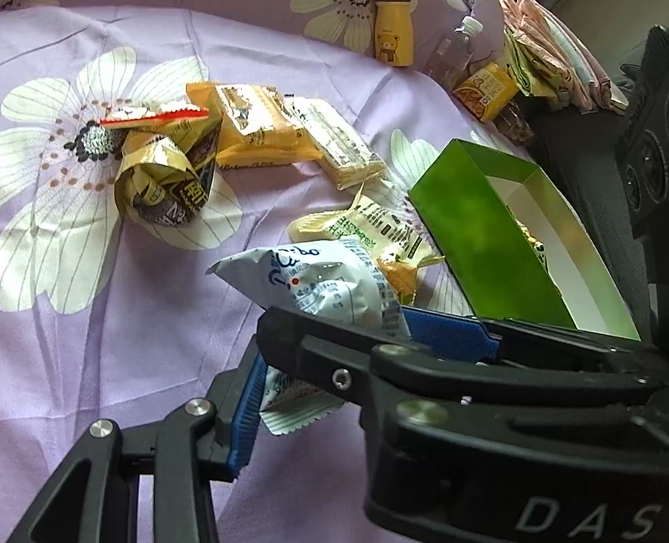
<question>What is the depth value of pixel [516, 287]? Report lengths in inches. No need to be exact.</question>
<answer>Around 9 in.</answer>
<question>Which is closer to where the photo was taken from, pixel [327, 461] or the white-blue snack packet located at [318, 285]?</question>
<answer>The white-blue snack packet located at [318, 285] is closer to the camera.</answer>
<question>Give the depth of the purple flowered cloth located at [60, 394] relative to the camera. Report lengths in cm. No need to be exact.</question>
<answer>Looks like 11 cm.</answer>
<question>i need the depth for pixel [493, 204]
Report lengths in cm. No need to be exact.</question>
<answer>I'd estimate 23 cm.</answer>
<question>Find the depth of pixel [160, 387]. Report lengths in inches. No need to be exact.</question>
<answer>I'd say 5 in.</answer>
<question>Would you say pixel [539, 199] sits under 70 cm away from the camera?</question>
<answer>yes</answer>
